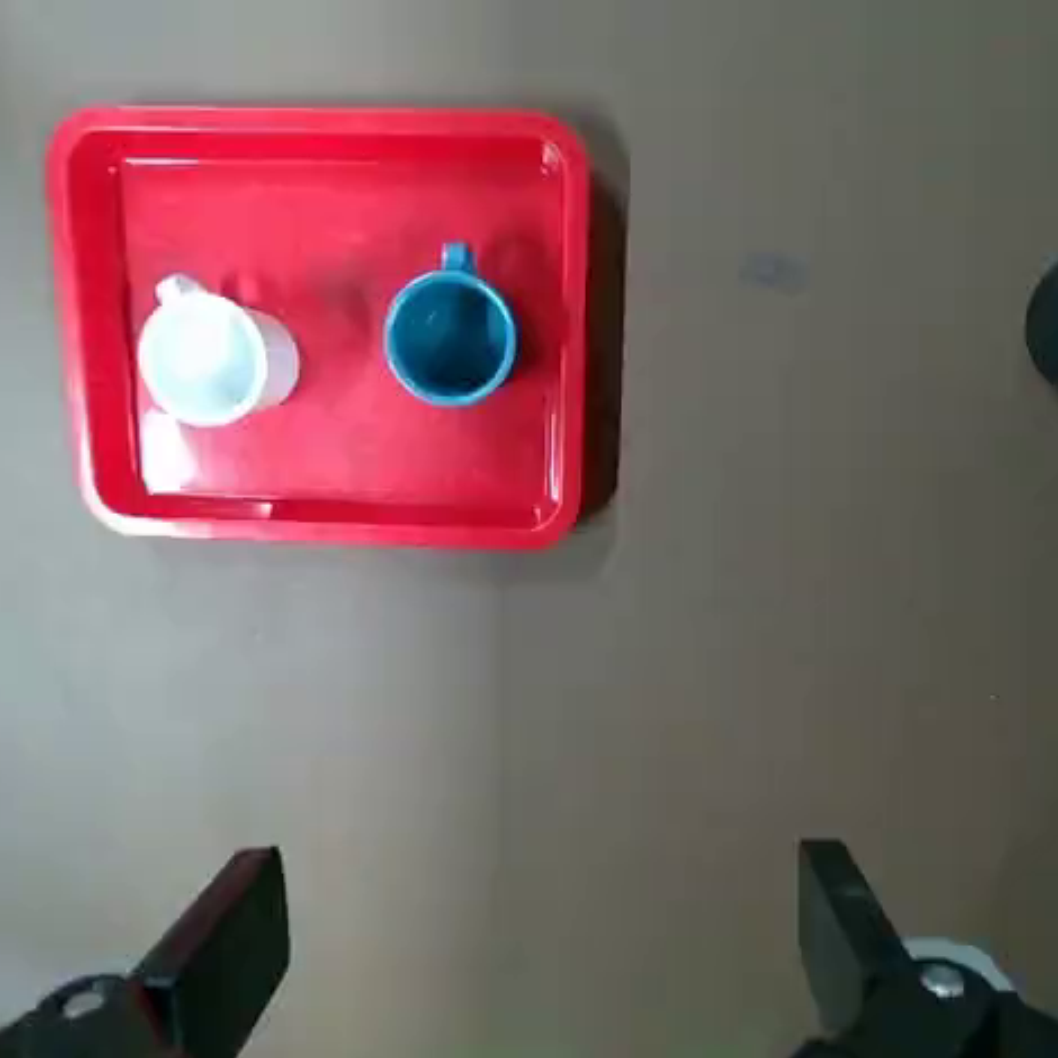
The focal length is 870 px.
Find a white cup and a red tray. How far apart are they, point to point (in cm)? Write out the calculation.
White cup: at (214, 361), depth ~ 54.5 cm
Red tray: at (325, 485), depth ~ 59.1 cm
Gap across the image ~ 9.3 cm
Depth gap = 59.1 - 54.5 = 4.6 cm
Straight-line distance = sqrt(gap across the image**2 + depth gap**2) = sqrt(9.3**2 + 4.6**2) = 10.4 cm
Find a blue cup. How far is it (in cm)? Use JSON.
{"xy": [451, 341], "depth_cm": 56.0}
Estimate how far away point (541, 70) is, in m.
0.532
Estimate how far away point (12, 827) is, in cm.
65.7
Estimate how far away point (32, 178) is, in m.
0.559
